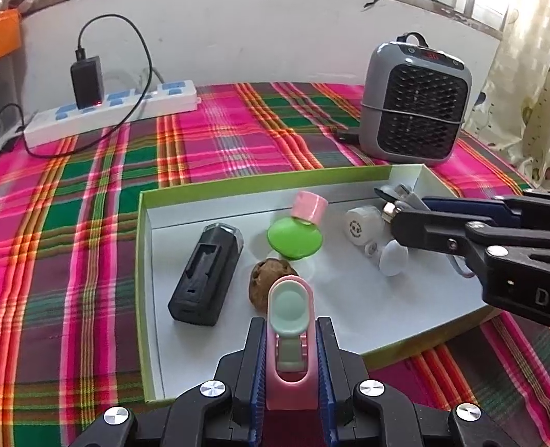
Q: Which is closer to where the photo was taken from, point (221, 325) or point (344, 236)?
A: point (221, 325)
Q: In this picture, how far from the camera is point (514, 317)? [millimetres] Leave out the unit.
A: 185
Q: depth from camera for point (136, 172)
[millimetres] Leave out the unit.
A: 283
